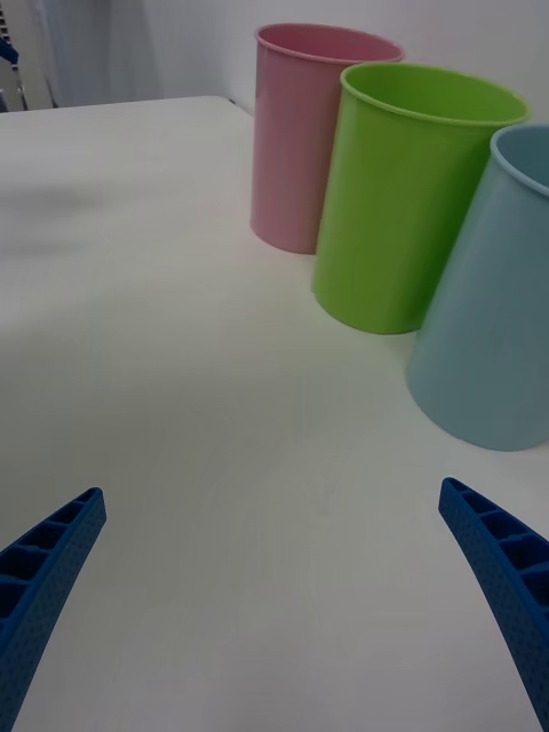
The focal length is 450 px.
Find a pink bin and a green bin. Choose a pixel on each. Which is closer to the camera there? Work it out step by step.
Pink bin: pixel (307, 133), depth ≈ 47.6 cm
Green bin: pixel (406, 196), depth ≈ 38.0 cm
Comparison: 38.0 < 47.6
Closer: green bin
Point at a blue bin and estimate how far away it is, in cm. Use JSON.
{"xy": [494, 309], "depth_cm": 31.9}
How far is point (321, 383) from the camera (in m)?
0.435
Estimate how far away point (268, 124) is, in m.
0.498
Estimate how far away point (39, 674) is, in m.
0.259
